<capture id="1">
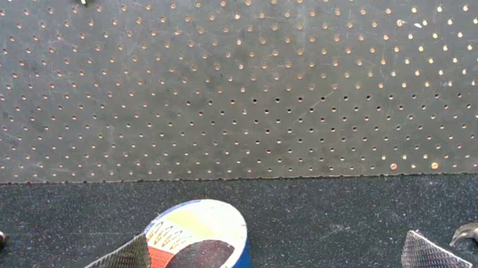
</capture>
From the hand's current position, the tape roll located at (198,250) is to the left.
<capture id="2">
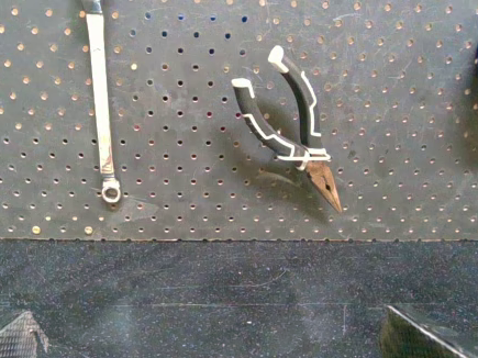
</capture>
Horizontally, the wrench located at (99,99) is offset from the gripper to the left.
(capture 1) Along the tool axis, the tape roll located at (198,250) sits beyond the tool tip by 125 mm.
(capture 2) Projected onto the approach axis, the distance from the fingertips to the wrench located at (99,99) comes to 233 mm.
